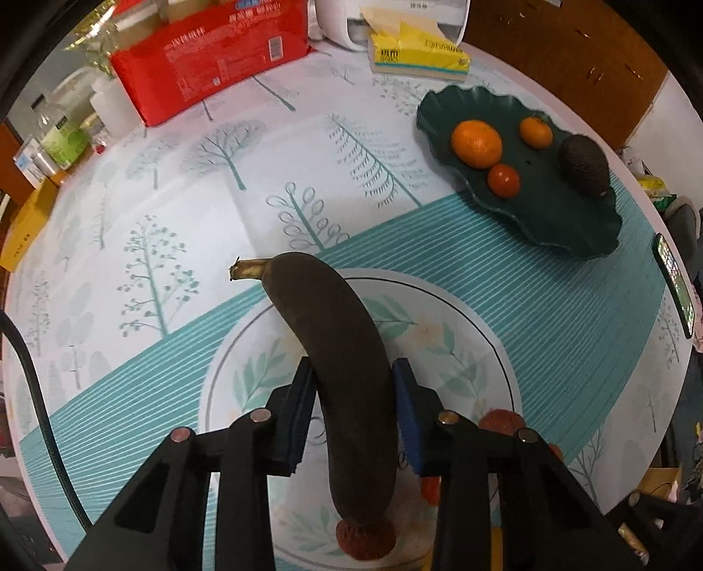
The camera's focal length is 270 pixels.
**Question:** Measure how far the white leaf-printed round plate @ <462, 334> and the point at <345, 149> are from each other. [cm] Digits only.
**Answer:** 17.6

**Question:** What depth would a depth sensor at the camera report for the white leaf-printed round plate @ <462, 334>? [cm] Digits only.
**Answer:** 15.4

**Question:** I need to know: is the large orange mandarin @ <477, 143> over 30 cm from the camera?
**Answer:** no

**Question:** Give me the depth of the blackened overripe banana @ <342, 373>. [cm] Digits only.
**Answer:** 10.5

